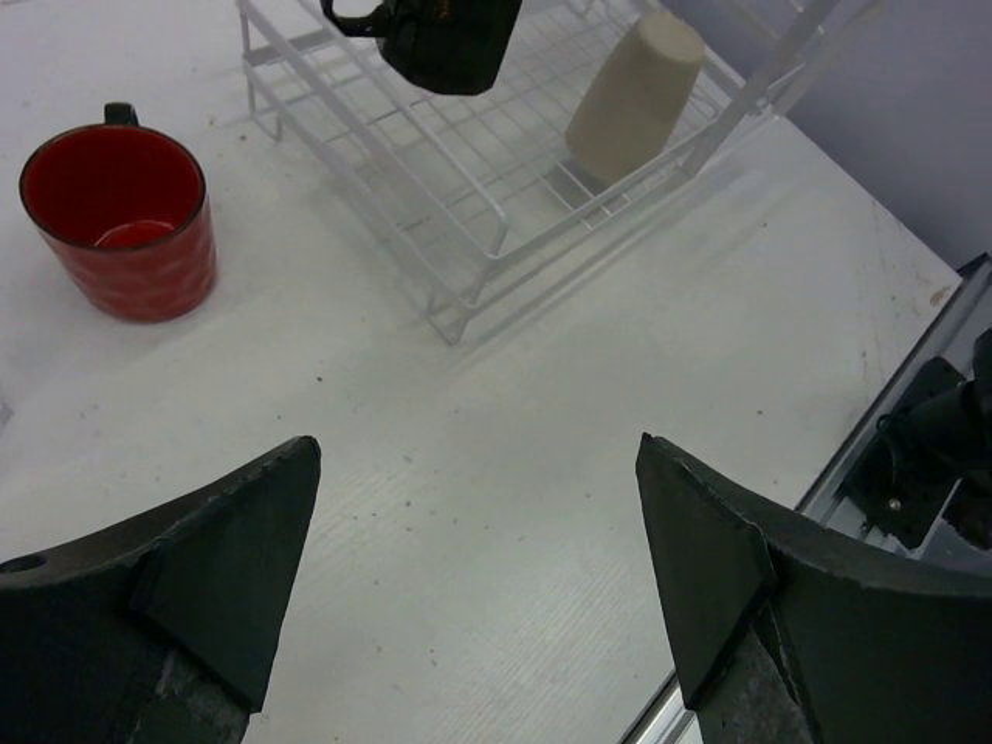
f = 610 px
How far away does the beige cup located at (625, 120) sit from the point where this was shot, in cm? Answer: 44.5 cm.
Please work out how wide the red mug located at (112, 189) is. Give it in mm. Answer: 87 mm.
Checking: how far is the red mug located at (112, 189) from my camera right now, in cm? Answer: 36.8 cm.
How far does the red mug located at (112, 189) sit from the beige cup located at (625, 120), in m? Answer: 0.347 m.
